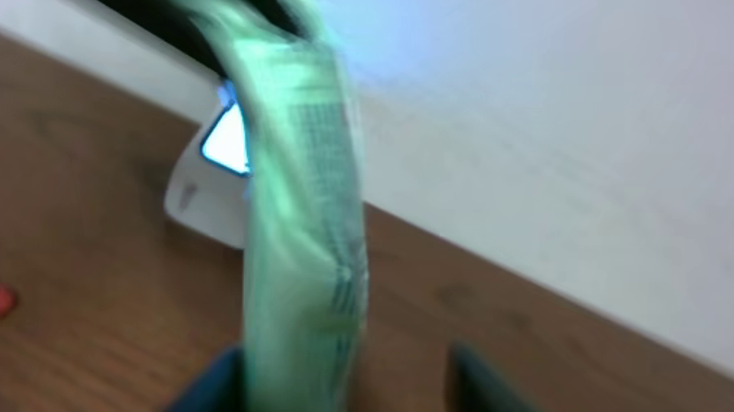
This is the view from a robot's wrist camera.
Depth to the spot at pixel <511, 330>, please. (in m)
Looks like 0.502m.

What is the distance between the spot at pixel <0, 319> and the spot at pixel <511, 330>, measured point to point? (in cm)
That's roughly 45.1cm.

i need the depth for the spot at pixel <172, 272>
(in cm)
That's 37.6cm.

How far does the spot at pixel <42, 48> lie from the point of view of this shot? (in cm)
I'd say 50.6cm.

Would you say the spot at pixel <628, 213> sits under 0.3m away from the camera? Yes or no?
No.

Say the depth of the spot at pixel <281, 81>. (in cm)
It's roughly 7.4cm from the lens.

